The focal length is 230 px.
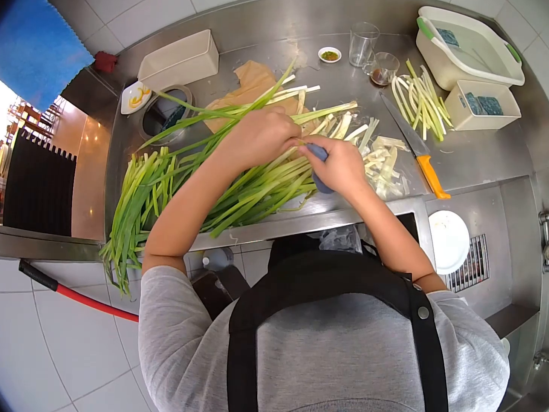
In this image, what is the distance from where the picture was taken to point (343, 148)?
0.333 meters

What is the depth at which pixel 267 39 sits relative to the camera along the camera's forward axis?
66.7 centimetres

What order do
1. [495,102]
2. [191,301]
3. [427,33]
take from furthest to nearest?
[495,102] → [427,33] → [191,301]

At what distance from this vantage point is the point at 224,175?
0.967ft

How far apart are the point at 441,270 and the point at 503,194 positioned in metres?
0.467

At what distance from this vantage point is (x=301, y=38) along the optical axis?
0.652 meters

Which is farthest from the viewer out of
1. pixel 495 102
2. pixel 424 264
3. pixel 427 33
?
pixel 495 102

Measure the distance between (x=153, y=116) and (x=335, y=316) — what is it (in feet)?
3.533

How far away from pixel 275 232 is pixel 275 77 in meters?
0.462

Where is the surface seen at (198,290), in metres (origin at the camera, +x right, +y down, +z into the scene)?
(-0.430, 0.460, 1.182)

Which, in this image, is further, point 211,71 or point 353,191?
point 211,71

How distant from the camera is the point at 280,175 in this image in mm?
562

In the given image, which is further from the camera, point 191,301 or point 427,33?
point 427,33

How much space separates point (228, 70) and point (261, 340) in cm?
76.1

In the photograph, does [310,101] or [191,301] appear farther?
[310,101]

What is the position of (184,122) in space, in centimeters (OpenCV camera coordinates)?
(-26.8, -24.1, 61.2)

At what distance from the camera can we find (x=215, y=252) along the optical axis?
1260 millimetres

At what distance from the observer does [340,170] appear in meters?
0.335

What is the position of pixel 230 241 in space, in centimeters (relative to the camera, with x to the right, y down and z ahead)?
(-10.3, 8.1, 52.7)

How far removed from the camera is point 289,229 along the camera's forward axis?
1.692ft

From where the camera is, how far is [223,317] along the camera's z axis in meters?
0.250

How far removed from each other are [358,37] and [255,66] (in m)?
0.323

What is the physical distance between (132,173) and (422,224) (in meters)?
0.830
